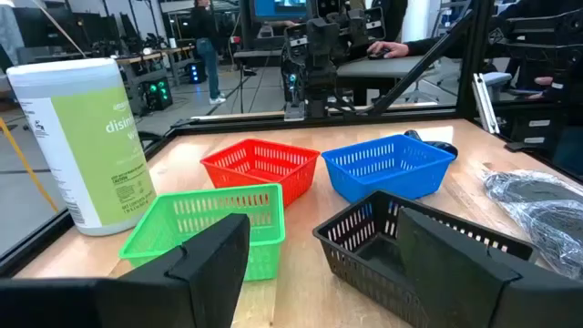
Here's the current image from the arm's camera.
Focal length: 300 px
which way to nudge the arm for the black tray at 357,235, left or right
right

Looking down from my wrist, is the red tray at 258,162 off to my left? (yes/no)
yes

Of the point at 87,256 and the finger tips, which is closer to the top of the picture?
the finger tips

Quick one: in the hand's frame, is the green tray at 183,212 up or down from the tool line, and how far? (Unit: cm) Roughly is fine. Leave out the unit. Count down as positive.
13

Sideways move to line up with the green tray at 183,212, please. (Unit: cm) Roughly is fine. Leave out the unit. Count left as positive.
15

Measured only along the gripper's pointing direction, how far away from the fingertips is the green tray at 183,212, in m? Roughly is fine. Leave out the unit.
0.24

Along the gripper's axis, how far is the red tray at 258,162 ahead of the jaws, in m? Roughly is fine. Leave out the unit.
0.42

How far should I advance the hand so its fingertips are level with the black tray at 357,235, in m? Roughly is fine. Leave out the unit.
0.19

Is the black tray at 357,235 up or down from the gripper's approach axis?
down

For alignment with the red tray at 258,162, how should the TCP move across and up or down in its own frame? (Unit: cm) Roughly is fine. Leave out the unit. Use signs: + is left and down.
8, 12

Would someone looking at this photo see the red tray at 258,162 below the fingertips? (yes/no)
no

